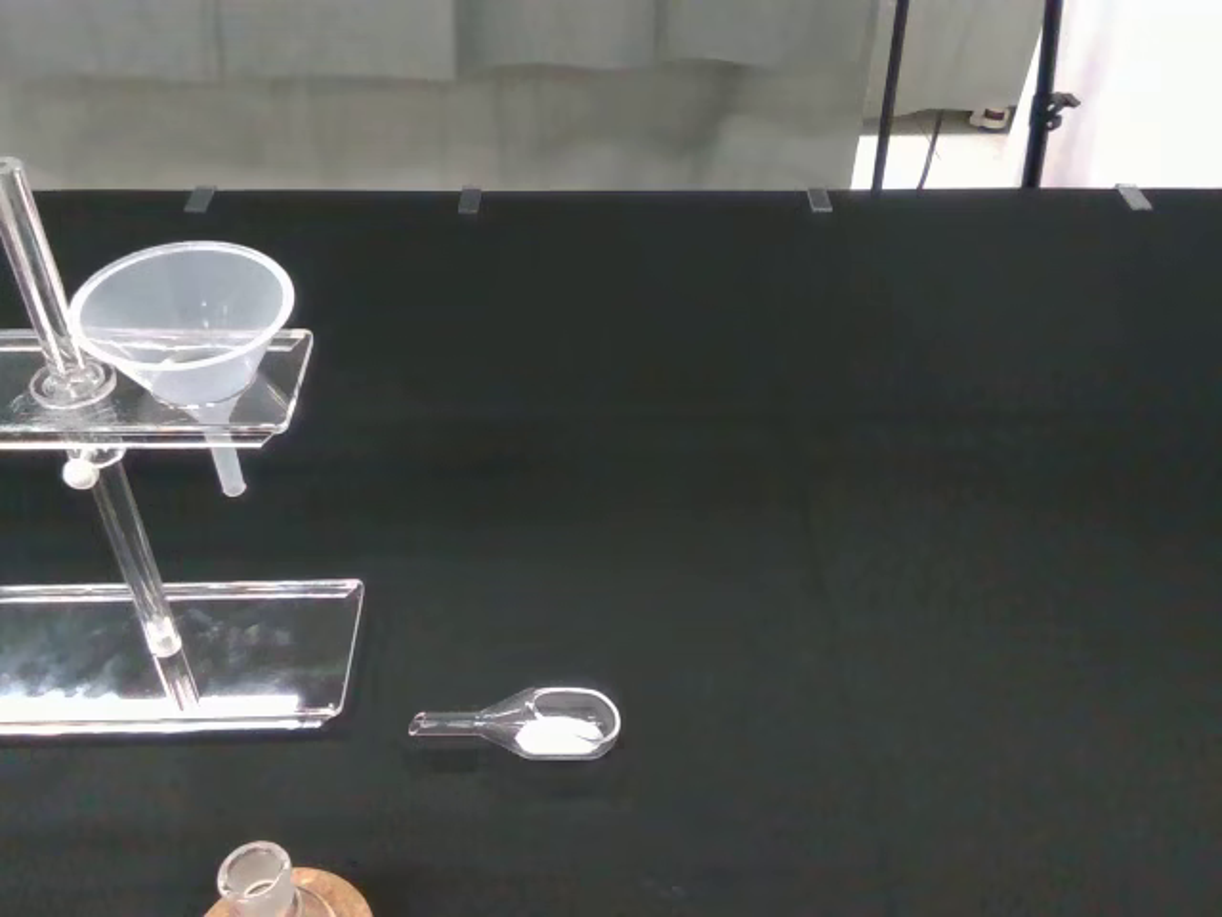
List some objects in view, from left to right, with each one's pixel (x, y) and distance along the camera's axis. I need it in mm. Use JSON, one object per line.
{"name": "clear acrylic stand", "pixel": [144, 654], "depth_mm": 633}
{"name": "white plastic funnel", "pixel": [193, 323], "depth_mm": 519}
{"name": "clear plastic scoop", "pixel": [535, 723], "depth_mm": 598}
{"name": "black tripod stand", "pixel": [1047, 107], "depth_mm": 1204}

